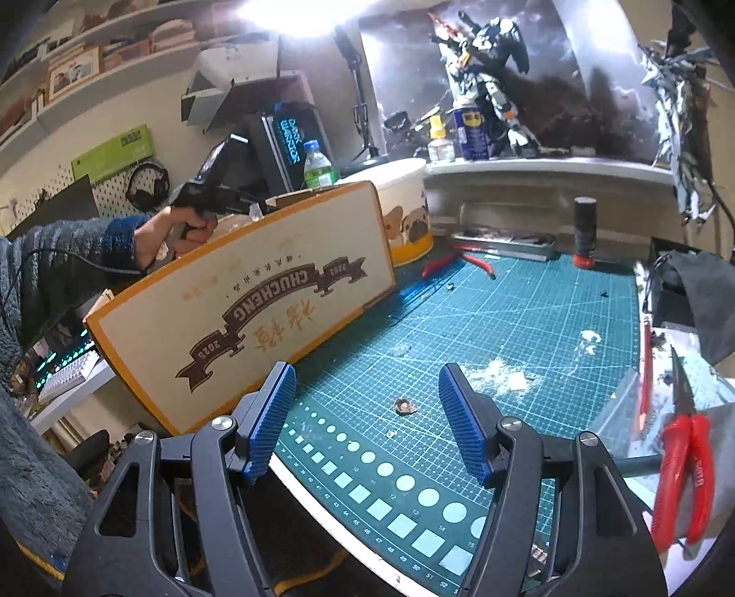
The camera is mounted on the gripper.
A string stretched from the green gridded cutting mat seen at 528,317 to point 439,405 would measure 5.6 inches.
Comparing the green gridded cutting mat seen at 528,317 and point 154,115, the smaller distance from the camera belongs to the green gridded cutting mat seen at 528,317.
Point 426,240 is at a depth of 17.7 inches.
